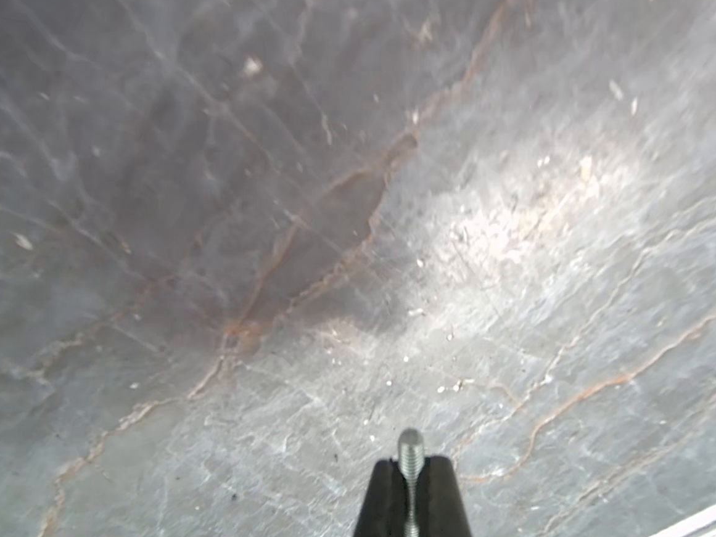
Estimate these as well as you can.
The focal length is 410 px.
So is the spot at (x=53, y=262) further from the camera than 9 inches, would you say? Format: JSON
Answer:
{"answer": false}
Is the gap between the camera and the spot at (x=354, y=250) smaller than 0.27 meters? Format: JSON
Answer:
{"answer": true}
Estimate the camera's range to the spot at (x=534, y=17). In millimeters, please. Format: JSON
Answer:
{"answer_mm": 91}
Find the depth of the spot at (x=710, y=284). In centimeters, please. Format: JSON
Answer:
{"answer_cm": 12.0}
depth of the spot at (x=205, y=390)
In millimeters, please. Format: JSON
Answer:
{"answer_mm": 129}
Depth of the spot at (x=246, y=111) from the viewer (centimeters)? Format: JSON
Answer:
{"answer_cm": 9.9}
